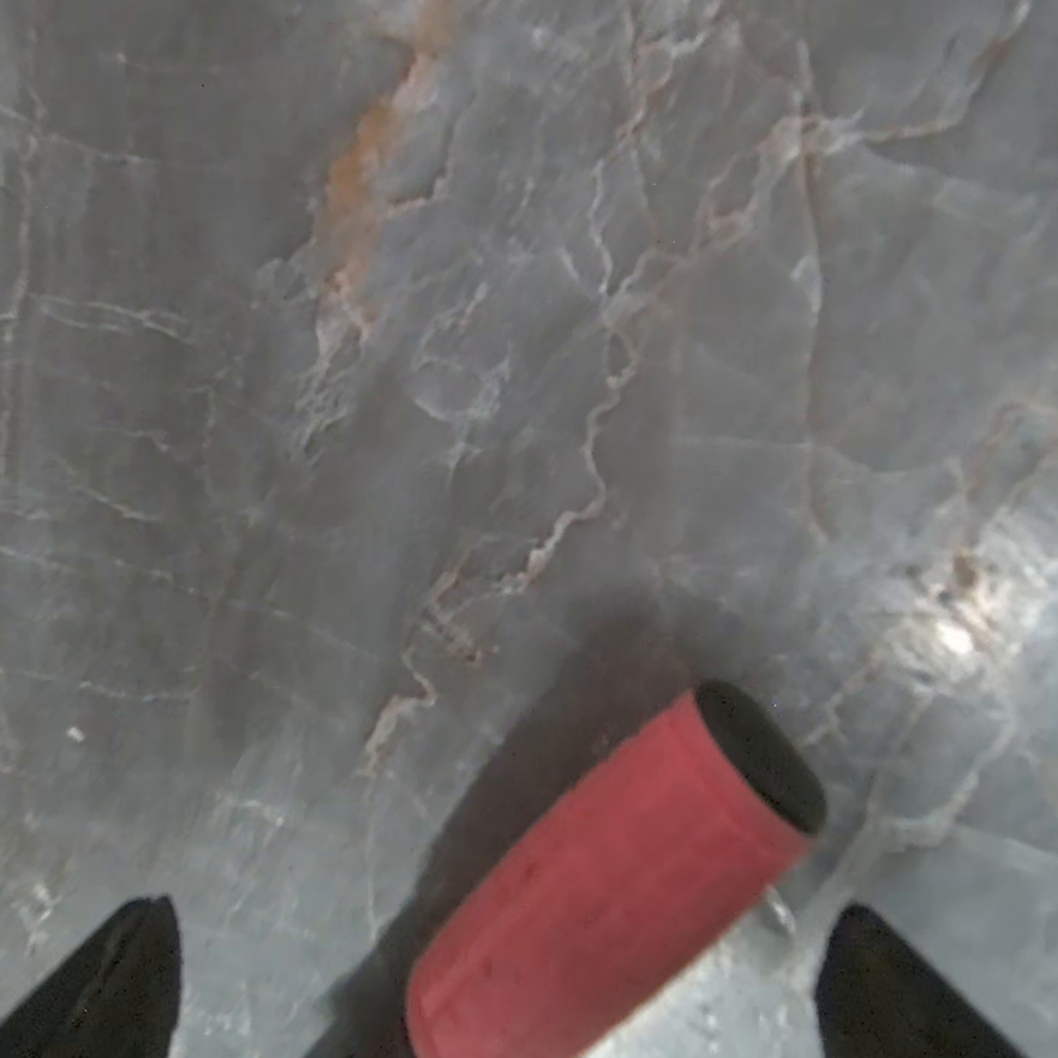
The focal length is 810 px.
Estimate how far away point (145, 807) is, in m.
0.116
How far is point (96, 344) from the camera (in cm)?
10.7
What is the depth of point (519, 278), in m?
0.099
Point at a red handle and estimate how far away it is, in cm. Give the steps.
Location: (664, 846)
Edge pixels: (418, 1057), (786, 742)
Size in pixels = sqrt((786 - 418)^2 + (1057 - 742)^2) = 484 px
True size: about 5.8 cm
Depth = focal length * true size / size in pixels = 810 * 5.8 / 484 = 9.7 cm
